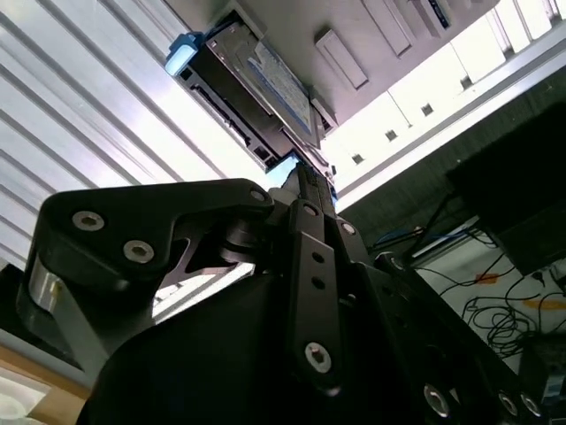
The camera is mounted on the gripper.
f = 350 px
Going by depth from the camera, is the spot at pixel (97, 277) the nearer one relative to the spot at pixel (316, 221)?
yes
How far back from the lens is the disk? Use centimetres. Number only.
18.8
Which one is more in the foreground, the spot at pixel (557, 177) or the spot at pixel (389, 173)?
spot at pixel (389, 173)
